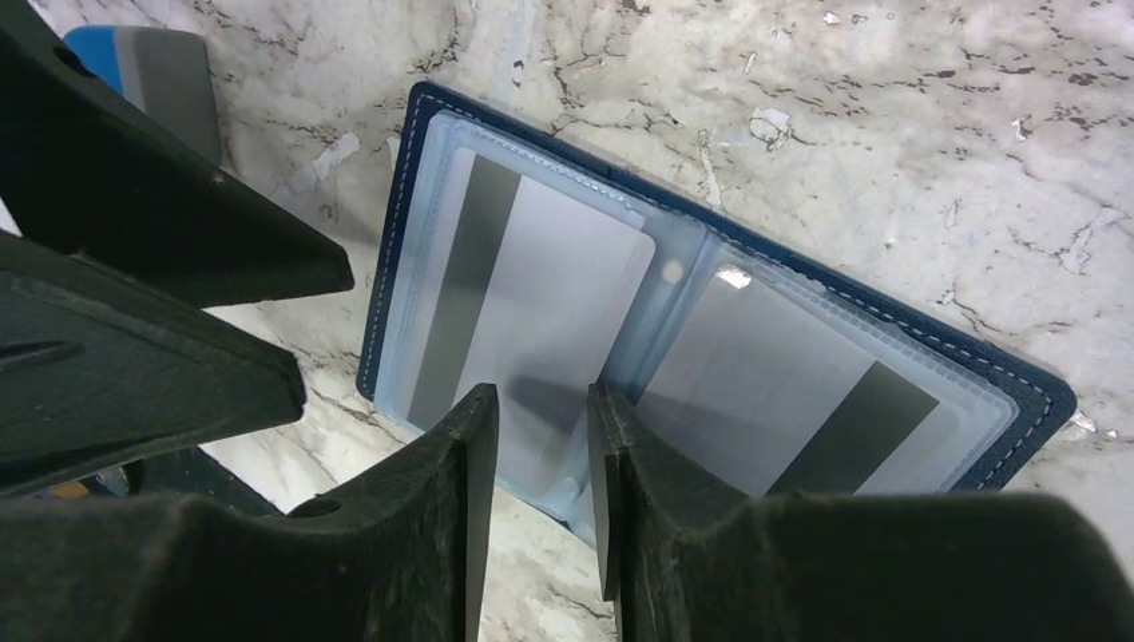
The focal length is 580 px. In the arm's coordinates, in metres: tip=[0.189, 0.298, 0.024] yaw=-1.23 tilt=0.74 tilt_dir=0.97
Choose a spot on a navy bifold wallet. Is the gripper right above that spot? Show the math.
Navy bifold wallet: pixel (564, 280)
Where the gripper would land: (553, 390)
Error right in the picture ≈ 0.004 m
Error up in the picture ≈ 0.030 m
Picture right, in the arm's axes = (cos(yaw), sin(yaw)) = (cos(-1.23), sin(-1.23)) = (0.334, -0.942)
Picture up, in the arm's axes = (-sin(yaw), cos(yaw)) = (0.942, 0.334)
Move = error right × picture right + error up × picture up = 0.004 × (0.334, -0.942) + 0.030 × (0.942, 0.334) = (0.030, 0.006) m
New position = tip + move = (0.189, 0.298) + (0.030, 0.006) = (0.219, 0.304) m
Length of the move = √(0.030² + 0.006²) = 0.031 m
Lined up (within 0.02 m)? 0.031 ≥ 0.02, so no
